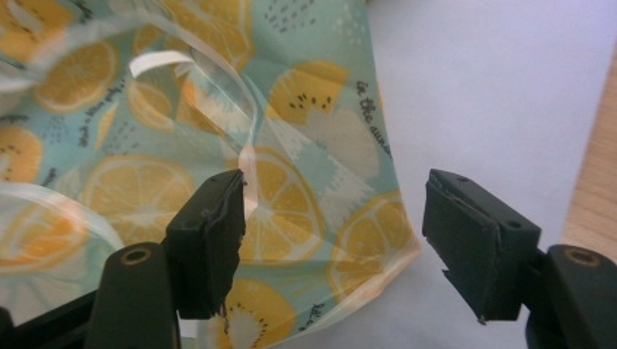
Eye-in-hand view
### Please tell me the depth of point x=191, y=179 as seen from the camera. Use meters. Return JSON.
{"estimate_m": 0.146}

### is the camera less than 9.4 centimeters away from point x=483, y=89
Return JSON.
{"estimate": false}

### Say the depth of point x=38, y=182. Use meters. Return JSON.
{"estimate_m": 0.166}

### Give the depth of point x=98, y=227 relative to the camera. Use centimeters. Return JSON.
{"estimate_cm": 15.0}

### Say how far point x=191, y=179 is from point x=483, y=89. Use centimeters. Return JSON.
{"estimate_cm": 15.7}

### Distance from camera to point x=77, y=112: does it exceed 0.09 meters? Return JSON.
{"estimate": true}

